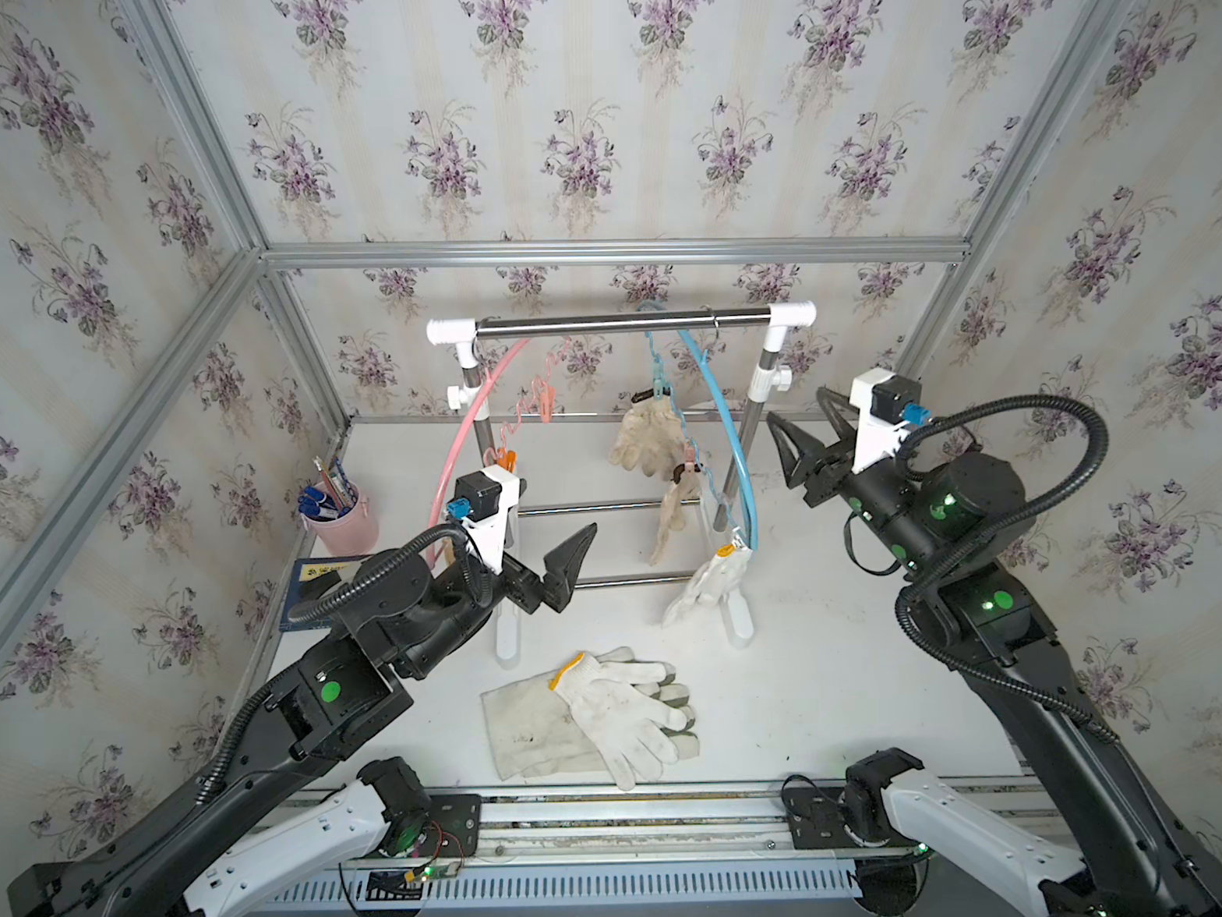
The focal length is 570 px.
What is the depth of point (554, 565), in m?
0.499
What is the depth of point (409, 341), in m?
1.130
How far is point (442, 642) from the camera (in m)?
0.482
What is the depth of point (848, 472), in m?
0.539
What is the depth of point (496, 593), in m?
0.512
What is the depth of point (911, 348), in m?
1.137
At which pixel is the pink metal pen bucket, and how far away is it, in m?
(359, 520), 0.937 m
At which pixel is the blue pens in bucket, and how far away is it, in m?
(333, 498), 0.978 m
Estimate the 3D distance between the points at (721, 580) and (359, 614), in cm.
56.5
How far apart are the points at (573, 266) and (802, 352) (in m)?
0.509
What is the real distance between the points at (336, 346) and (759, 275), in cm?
82.6
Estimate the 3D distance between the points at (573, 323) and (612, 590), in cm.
47.1
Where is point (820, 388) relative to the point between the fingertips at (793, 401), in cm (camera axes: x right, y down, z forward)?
2.8, -1.4, 0.0
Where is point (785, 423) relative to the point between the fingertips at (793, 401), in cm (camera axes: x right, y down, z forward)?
-2.1, 2.6, -3.5
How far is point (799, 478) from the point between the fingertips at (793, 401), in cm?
9.3
